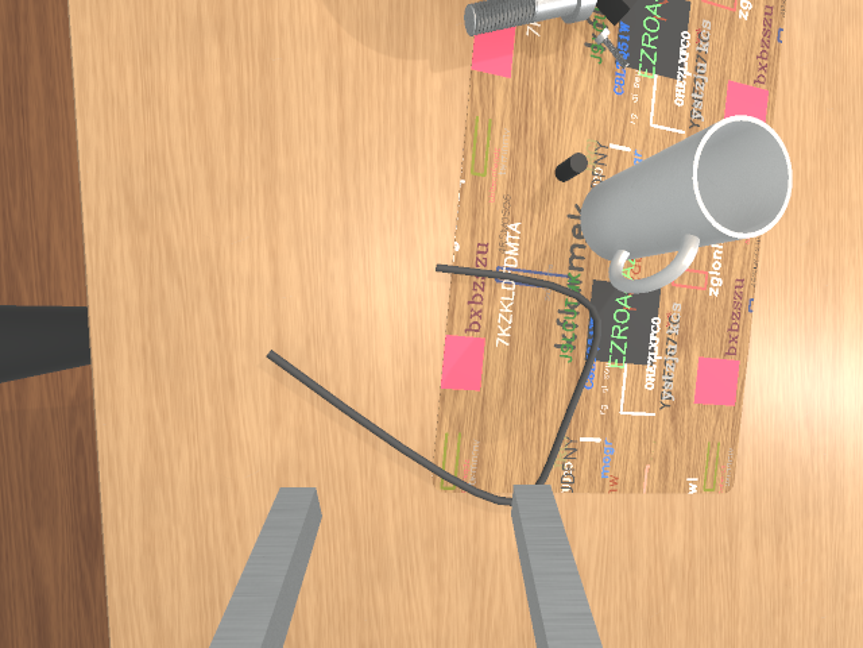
Q1. From the gripper's perspective, how far above or below its aim is the bolt @ 522,14? Roughly is fine.
A1. 19 centimetres up

Q2. camera image wise should i go up or down to be aiming at the cap
A2. Up

Q3. Would the hand remain short of the mug following a 26 centimetres forward move along its axis? Reply YES or NO.
A3. NO

Q4. Measure the gap from the fingertips to the bolt @ 611,47. Roughly is fine.
A4. 38 centimetres

Q5. How far is the cap from where the picture was taken? Roughly is fine.
A5. 31 centimetres

Q6. how far to the surface at 294,223 from gripper tips in each direction
Roughly is fine.
A6. 10 centimetres to the left, 5 centimetres up and 20 centimetres forward

Q7. Could you tell me how far to the left or right the cap is from the fingers? Roughly is fine.
A7. 11 centimetres to the right

Q8. What's the planar correction from the current tool axis to the mug? Roughly is fine.
A8. 15 centimetres to the right and 7 centimetres up

